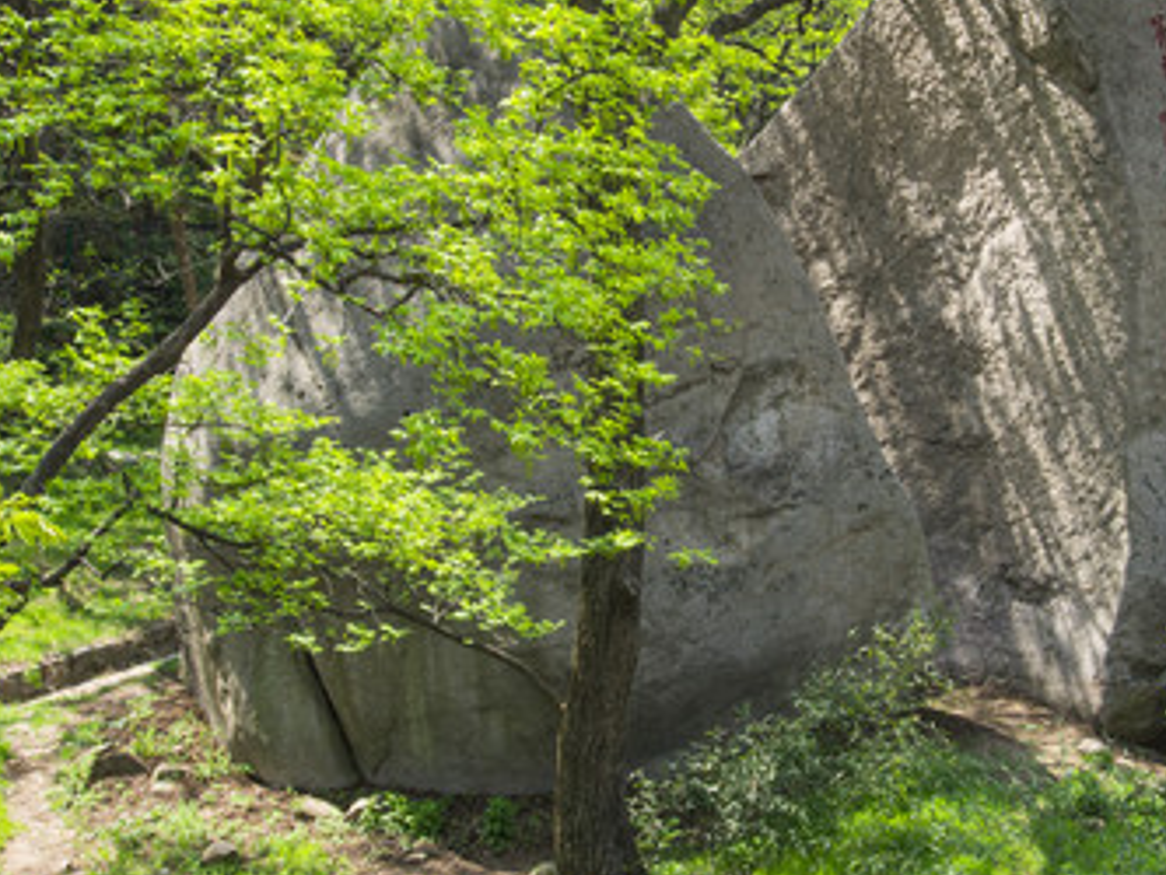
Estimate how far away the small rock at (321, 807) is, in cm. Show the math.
Endpoints: (290, 801), (344, 817)
Actual size ~ 39.6 cm
Size in pixels = sqrt((344 - 290)**2 + (817 - 801)**2) = 56 px
Focal length ~ 1260 px
Depth = focal length * actual size / size in pixels = 1260 * 39.6 / 56 = 891.0 cm
